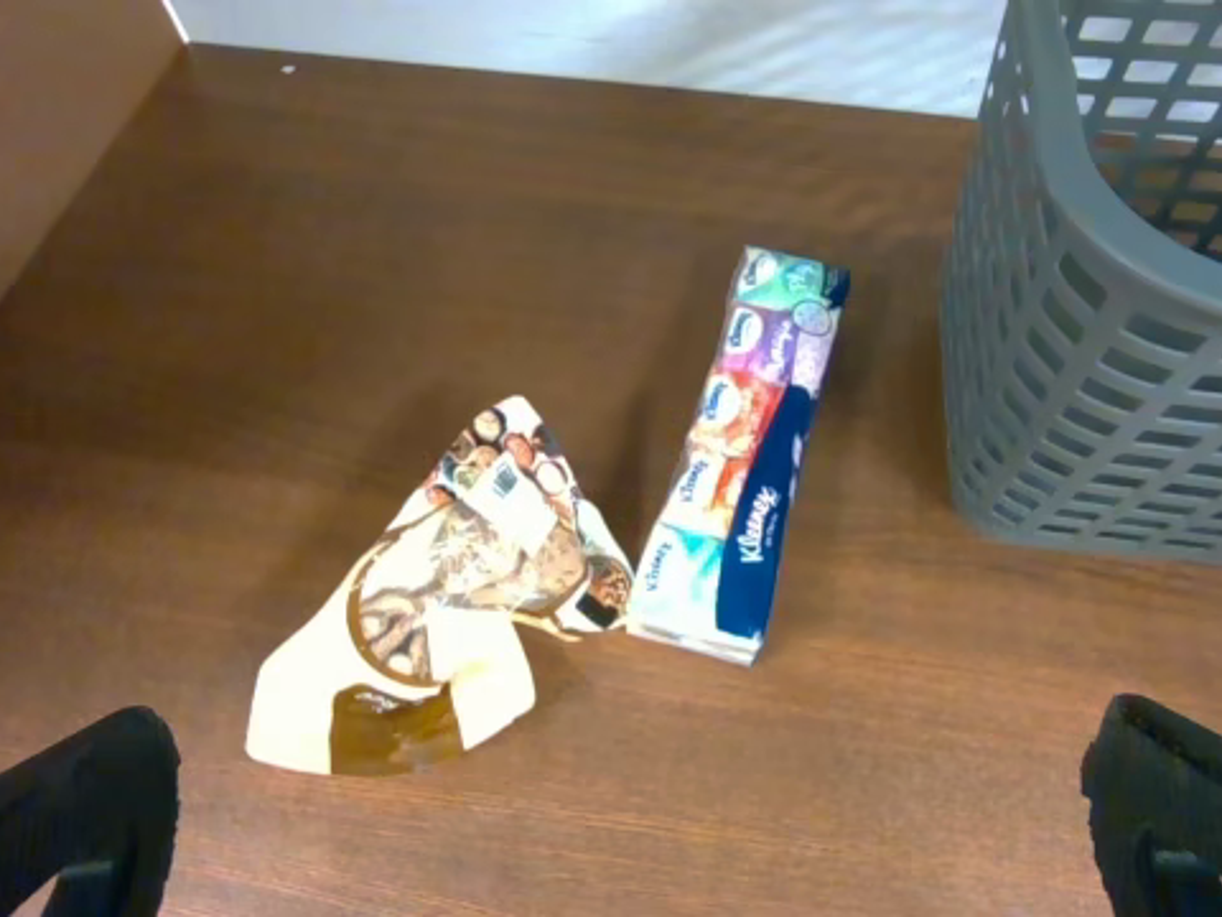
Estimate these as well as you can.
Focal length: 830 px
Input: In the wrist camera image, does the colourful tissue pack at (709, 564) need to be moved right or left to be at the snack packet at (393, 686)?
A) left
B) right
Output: A
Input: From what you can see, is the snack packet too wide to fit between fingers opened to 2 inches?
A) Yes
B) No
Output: A
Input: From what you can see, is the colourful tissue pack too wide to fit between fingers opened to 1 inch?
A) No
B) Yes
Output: B
